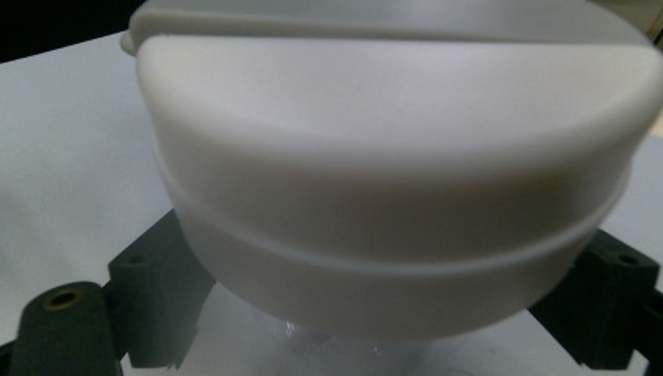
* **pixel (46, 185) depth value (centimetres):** 19.4
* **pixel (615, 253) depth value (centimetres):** 7.3
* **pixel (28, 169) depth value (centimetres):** 20.4
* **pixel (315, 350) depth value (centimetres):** 12.7
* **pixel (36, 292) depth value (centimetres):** 14.6
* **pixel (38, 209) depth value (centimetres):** 18.1
